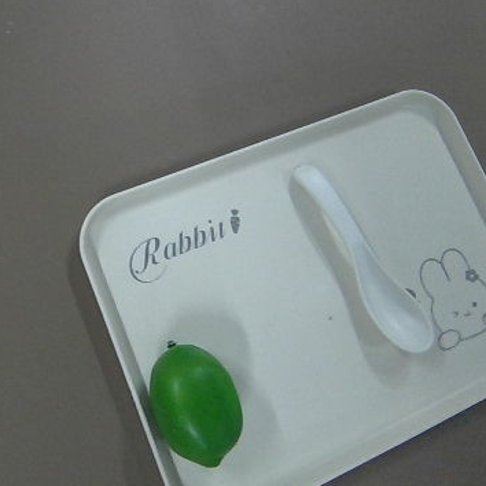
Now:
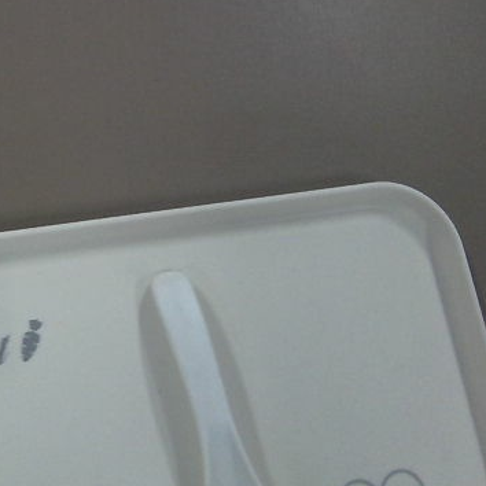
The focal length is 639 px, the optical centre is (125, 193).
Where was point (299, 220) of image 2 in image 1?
[363, 122]
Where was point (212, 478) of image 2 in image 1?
[353, 274]
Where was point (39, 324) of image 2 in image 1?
[236, 211]
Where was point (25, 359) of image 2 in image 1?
[235, 232]
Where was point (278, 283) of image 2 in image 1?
[360, 161]
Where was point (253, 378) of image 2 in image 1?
[360, 216]
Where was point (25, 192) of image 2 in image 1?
[205, 137]
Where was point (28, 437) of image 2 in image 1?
[249, 273]
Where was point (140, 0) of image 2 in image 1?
[236, 4]
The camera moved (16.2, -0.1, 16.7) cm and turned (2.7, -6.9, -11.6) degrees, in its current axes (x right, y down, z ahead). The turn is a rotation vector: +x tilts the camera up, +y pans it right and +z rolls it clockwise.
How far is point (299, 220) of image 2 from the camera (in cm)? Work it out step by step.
In image 1: (363, 122)
Lens distortion: small
With the camera's turn undone = (363, 122) rotated by (-2.7, 6.9, 11.6) degrees = (461, 209)
Parallax in x = 461 - 299 = 162 px
Pixels from centre = 461 - 125 = 336 px
Depth = (focal length * move right - pixels from centre * move ahead) / parallax = (639 * 16.2 - 336 * 16.7) / 162 = (10351.8 - 5611.2) / 162 = 4740.6 / 162 = 29.3 cm
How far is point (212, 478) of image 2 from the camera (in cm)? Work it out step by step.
In image 1: (353, 274)
Lens distortion: small
With the camera's turn undone = (353, 274) rotated by (-2.7, 6.9, 11.6) degrees = (420, 365)
Parallax in x = 420 - 212 = 208 px
Pixels from centre = 420 - 125 = 295 px
Depth = (focal length * move right - pixels from centre * move ahead) / parallax = (639 * 16.2 - 295 * 16.7) / 208 = (10351.8 - 4926.5) / 208 = 5425.3 / 208 = 26.1 cm
